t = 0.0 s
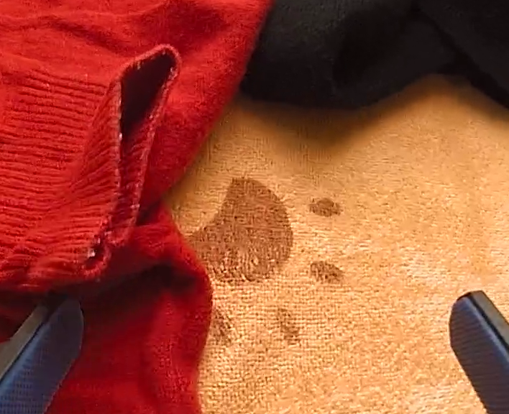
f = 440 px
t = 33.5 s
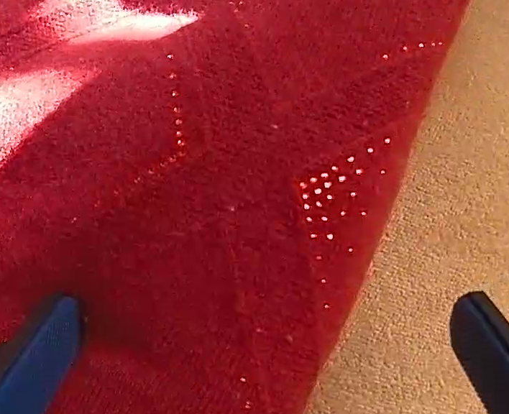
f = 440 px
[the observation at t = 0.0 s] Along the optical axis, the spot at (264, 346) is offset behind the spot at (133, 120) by 0.023 m.
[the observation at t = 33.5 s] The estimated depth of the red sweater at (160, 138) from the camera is 0.111 m.
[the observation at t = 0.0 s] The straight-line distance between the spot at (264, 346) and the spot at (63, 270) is 0.074 m.
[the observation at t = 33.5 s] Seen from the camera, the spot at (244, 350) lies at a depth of 0.105 m.
